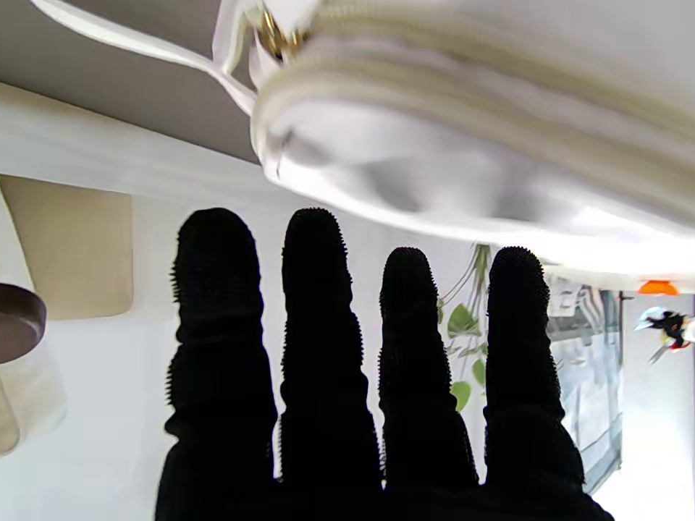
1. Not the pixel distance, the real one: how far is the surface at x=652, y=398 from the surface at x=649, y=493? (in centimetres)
It comes to 58.9 centimetres.
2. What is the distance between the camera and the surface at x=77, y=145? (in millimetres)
I'd estimate 379 millimetres.
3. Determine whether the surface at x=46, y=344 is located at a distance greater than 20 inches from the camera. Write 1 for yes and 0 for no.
0
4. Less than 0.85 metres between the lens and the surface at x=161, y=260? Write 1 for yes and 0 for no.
1
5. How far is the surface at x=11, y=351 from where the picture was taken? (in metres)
0.204 metres or so.
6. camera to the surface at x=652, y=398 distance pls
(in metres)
Roughly 2.266 metres.
